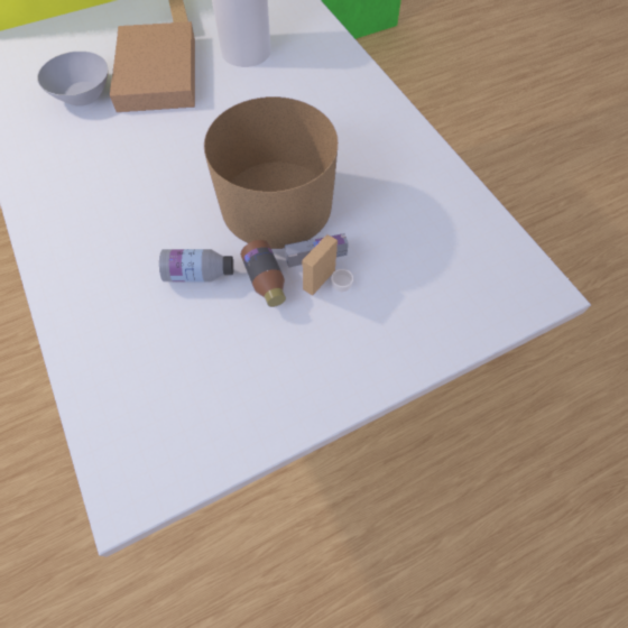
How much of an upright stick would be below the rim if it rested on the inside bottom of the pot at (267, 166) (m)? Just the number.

0.13

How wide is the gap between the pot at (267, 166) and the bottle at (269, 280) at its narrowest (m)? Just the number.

0.01

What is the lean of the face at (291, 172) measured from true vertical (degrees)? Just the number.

90

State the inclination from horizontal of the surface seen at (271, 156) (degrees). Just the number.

86

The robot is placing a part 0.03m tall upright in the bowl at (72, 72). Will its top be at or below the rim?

yep

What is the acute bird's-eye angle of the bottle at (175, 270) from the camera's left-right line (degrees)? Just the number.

1

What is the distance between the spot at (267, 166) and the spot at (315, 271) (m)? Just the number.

0.28

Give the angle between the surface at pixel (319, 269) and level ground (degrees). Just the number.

89

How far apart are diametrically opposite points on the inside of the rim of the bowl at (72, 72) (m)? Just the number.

0.13

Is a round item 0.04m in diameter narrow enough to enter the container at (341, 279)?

nope

